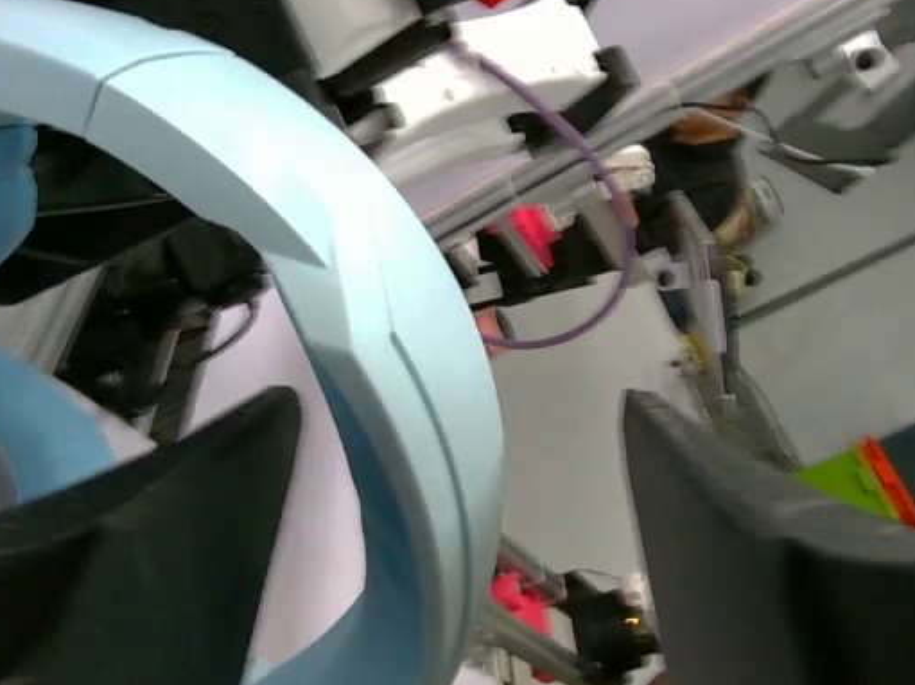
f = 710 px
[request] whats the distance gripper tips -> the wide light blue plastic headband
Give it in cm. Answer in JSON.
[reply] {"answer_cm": 7.9}
